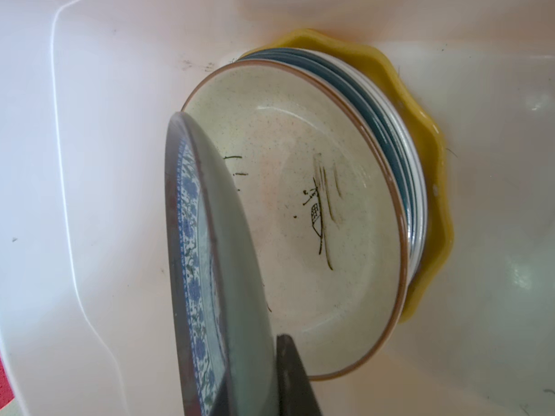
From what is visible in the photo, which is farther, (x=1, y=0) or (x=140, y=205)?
(x=140, y=205)

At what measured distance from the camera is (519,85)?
154mm

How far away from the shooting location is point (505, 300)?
18.0 centimetres

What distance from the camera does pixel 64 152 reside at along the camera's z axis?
7.92 inches

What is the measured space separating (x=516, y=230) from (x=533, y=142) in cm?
4.4

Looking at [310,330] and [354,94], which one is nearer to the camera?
[354,94]

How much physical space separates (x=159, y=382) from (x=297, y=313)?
0.096 meters

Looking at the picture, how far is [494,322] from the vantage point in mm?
187

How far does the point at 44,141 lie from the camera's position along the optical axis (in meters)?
0.192

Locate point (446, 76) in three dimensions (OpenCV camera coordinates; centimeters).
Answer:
(9.5, -7.0, 17.0)

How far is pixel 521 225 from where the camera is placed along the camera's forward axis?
0.549ft

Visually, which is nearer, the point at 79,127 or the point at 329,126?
the point at 329,126

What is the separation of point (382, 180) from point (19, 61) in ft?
0.696

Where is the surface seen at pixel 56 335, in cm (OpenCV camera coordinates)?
(-15.4, 8.2, 21.3)

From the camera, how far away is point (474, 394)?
0.665 ft

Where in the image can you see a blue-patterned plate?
(199, 249)

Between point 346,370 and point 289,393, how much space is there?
113 mm

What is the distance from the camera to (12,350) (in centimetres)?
19.9
